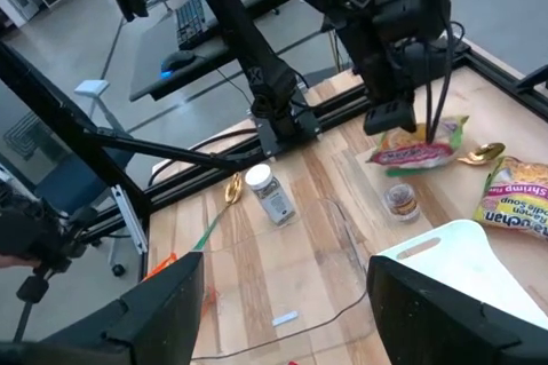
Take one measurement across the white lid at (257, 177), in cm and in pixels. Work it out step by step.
Actual size: about 4.5 cm
Edges: (250, 185), (269, 166)
Size in the image = sqrt((269 - 250)^2 + (185 - 166)^2) = 27 px
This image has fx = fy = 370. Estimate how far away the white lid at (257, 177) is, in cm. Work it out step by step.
Distance = focal length * actual size / size in the image = 370 * 4.5 / 27 = 61.7 cm
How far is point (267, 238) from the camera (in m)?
0.654
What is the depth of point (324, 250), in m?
0.590
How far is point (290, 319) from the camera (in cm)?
53.8
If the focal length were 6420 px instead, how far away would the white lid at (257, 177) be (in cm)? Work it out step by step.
Distance = focal length * actual size / size in the image = 6420 * 4.5 / 27 = 1070.0 cm
